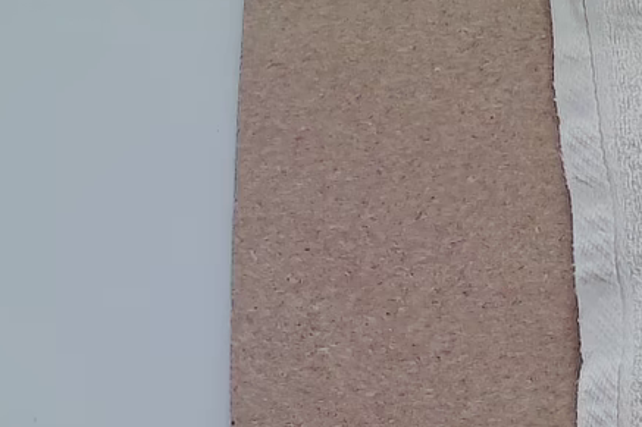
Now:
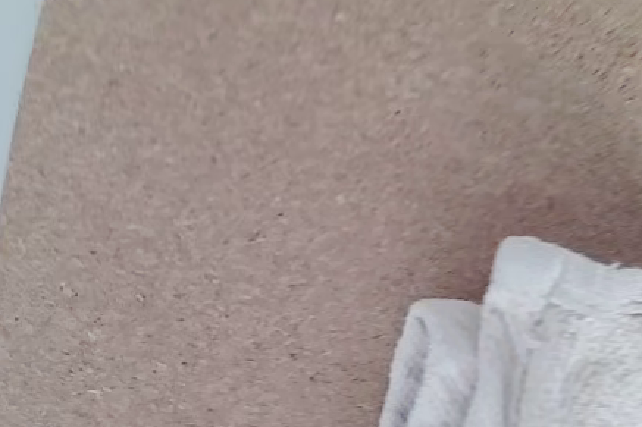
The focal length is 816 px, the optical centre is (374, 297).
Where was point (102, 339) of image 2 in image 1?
[323, 308]
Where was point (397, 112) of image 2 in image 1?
[490, 114]
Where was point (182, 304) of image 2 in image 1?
[379, 272]
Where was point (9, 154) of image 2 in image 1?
[235, 196]
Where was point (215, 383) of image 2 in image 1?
[413, 324]
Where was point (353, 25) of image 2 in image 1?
[445, 67]
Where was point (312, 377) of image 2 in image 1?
[483, 306]
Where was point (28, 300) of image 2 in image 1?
[265, 293]
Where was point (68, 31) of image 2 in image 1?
[259, 109]
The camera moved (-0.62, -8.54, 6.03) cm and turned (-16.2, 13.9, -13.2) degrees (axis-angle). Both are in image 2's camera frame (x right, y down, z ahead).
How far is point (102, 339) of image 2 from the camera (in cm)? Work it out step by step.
In image 1: (323, 308)
Lens distortion: too large to triangulate
Estimated depth ≈ 17.3 cm
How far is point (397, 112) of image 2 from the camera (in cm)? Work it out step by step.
In image 1: (490, 114)
Lens distortion: too large to triangulate
Estimated depth ≈ 17.3 cm
